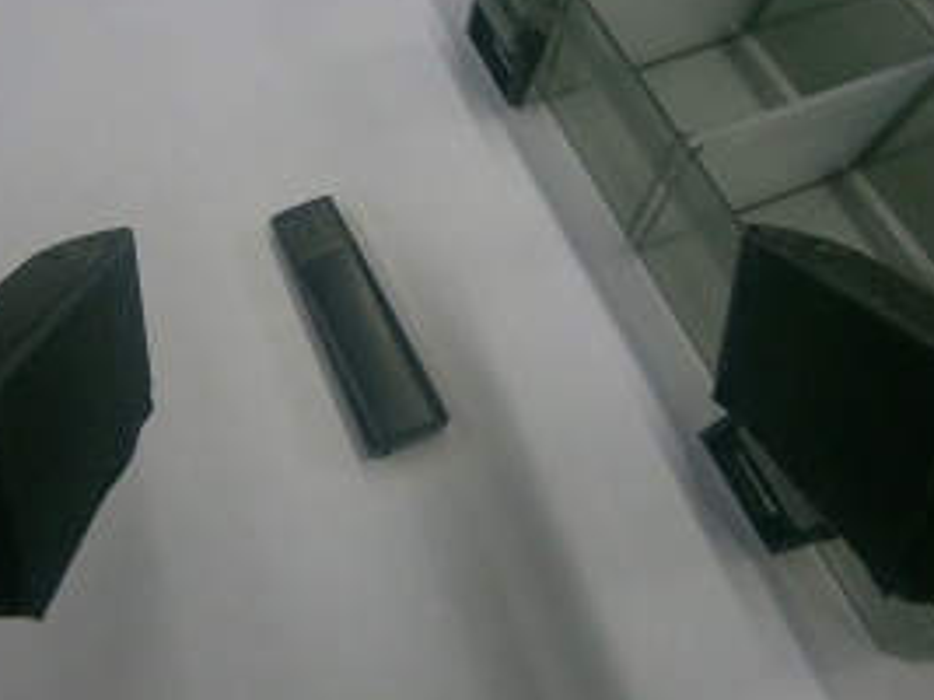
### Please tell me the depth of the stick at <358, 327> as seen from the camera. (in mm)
163 millimetres

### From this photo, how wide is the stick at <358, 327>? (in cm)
1.7 centimetres

